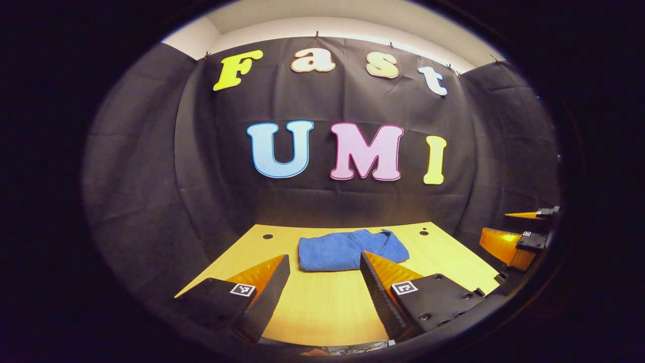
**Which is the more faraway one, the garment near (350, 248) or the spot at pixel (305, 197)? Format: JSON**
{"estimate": "spot at pixel (305, 197)"}

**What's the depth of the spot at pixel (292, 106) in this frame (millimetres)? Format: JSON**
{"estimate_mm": 686}

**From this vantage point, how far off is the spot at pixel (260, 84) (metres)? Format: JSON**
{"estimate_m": 0.646}

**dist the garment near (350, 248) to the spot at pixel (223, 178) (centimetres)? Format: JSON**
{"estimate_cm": 77.5}

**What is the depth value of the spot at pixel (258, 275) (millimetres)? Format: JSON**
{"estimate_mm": 95}

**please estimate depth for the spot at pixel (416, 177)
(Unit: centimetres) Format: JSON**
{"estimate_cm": 75.5}

